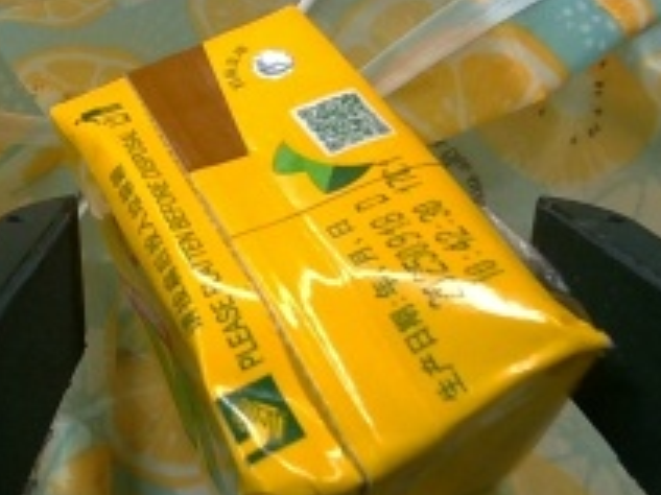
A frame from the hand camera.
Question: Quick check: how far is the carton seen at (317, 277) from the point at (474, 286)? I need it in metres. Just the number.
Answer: 0.014

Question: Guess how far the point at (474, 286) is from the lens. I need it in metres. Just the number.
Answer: 0.065

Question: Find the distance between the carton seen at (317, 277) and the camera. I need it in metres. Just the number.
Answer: 0.064

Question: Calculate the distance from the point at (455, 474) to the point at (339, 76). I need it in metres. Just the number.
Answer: 0.049

